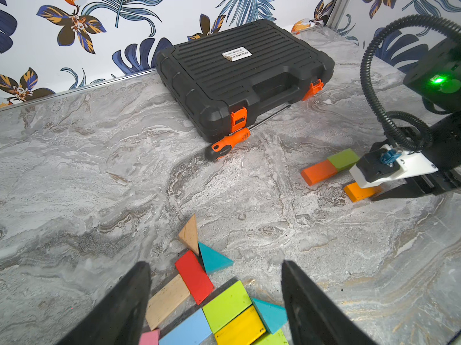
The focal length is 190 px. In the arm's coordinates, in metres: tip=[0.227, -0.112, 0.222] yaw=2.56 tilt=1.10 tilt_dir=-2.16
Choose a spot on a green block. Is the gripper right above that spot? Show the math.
Green block: pixel (226, 305)
Going straight down, the gripper lands at: (213, 297)
Error right in the image ≈ 0.016 m
Error up in the image ≈ -0.008 m
Image right, in the arm's axes = (cos(yaw), sin(yaw)) = (cos(2.56), sin(2.56)) = (-0.836, 0.549)
Image up, in the arm's axes = (-sin(yaw), cos(yaw)) = (-0.549, -0.836)
Move = error right × image right + error up × image up = 0.016 × (-0.836, 0.549) + (-0.008) × (-0.549, -0.836) = (-0.009, 0.015) m
Target = tip + move = (0.227, -0.112) + (-0.009, 0.015) = (0.218, -0.097) m
Distance to move = √((-0.009)² + 0.015²) = 0.017 m
Lined up (within 0.02 m)? 0.017 < 0.02, so yes
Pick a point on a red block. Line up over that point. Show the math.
Red block: pixel (193, 277)
Going straight down, the gripper lands at: (213, 297)
Error right in the image ≈ -0.029 m
Error up in the image ≈ 0.024 m
Image right, in the arm's axes = (cos(yaw), sin(yaw)) = (cos(2.56), sin(2.56)) = (-0.836, 0.549)
Image up, in the arm's axes = (-sin(yaw), cos(yaw)) = (-0.549, -0.836)
Move = error right × image right + error up × image up = -0.029 × (-0.836, 0.549) + 0.024 × (-0.549, -0.836) = (0.011, -0.036) m
Target = tip + move = (0.227, -0.112) + (0.011, -0.036) = (0.238, -0.148) m
Distance to move = √(0.011² + (-0.036)²) = 0.038 m
Lined up to begin with (within 0.02 m)? 0.038 ≥ 0.02, so no
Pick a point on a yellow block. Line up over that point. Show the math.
Yellow block: pixel (239, 328)
Going straight down, the gripper lands at: (213, 297)
Error right in the image ≈ 0.032 m
Error up in the image ≈ -0.030 m
Image right, in the arm's axes = (cos(yaw), sin(yaw)) = (cos(2.56), sin(2.56)) = (-0.836, 0.549)
Image up, in the arm's axes = (-sin(yaw), cos(yaw)) = (-0.549, -0.836)
Move = error right × image right + error up × image up = 0.032 × (-0.836, 0.549) + (-0.030) × (-0.549, -0.836) = (-0.010, 0.043) m
Target = tip + move = (0.227, -0.112) + (-0.010, 0.043) = (0.217, -0.069) m
Distance to move = √((-0.010)² + 0.043²) = 0.044 m
Lined up to begin with (within 0.02 m)? 0.044 ≥ 0.02, so no
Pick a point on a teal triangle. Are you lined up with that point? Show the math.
Teal triangle: pixel (213, 258)
Going straight down, the gripper lands at: (213, 297)
Error right in the image ≈ -0.001 m
Error up in the image ≈ 0.046 m
Image right, in the arm's axes = (cos(yaw), sin(yaw)) = (cos(2.56), sin(2.56)) = (-0.836, 0.549)
Image up, in the arm's axes = (-sin(yaw), cos(yaw)) = (-0.549, -0.836)
Move = error right × image right + error up × image up = -0.001 × (-0.836, 0.549) + 0.046 × (-0.549, -0.836) = (-0.024, -0.039) m
Target = tip + move = (0.227, -0.112) + (-0.024, -0.039) = (0.203, -0.151) m
Distance to move = √((-0.024)² + (-0.039)²) = 0.046 m
Lined up (within 0.02 m)? 0.046 ≥ 0.02, so no
